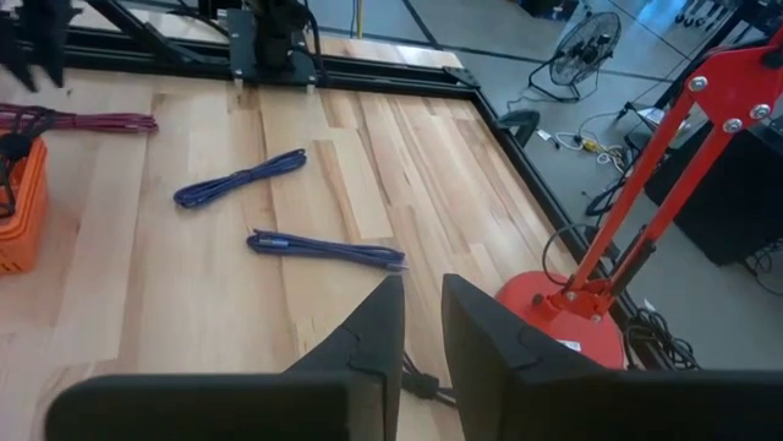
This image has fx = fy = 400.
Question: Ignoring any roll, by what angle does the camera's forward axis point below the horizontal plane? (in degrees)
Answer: 46

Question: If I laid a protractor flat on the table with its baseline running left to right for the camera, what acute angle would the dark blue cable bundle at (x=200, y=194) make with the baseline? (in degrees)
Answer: 45

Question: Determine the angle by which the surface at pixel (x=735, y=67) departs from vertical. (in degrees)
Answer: 0

